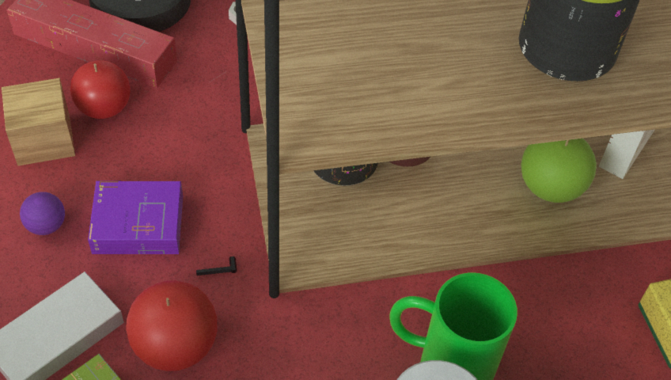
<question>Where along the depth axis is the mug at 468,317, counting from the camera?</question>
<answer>93.3 centimeters.</answer>
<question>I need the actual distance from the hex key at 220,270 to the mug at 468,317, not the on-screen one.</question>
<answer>24.5 centimeters.</answer>
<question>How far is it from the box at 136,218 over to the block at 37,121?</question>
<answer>14.4 centimeters.</answer>
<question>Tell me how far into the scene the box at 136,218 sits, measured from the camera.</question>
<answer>99.6 centimeters.</answer>
